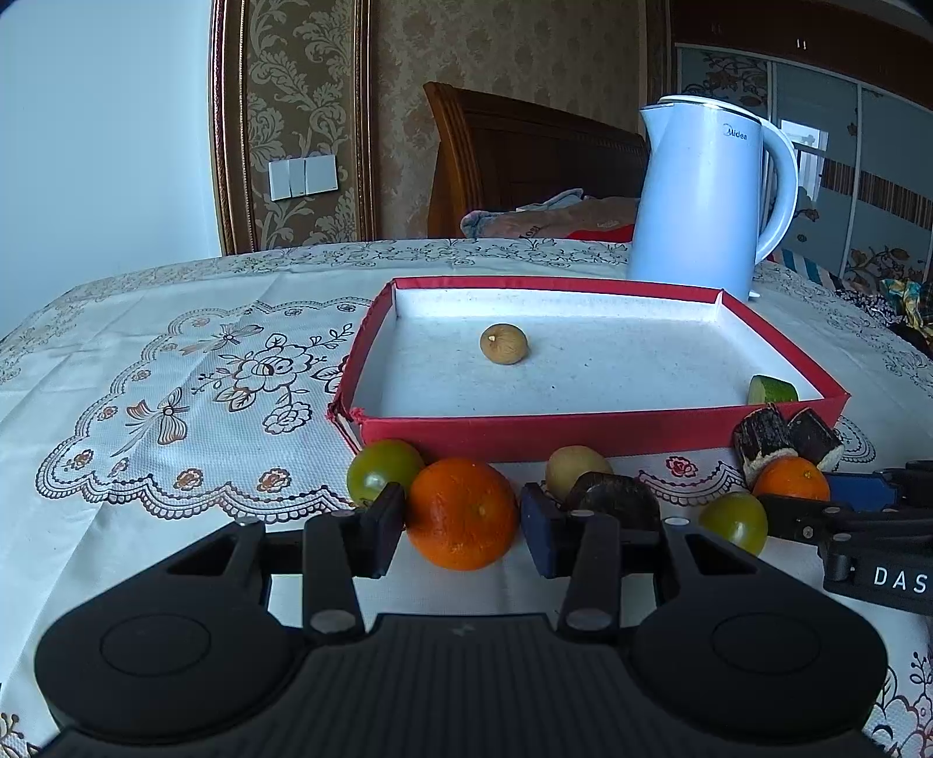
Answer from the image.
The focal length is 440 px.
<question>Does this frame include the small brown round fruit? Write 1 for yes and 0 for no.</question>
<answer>1</answer>
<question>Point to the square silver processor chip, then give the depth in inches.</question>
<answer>no square silver processor chip visible</answer>
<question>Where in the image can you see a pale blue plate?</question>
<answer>not in this picture</answer>
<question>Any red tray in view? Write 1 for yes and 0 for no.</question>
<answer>1</answer>
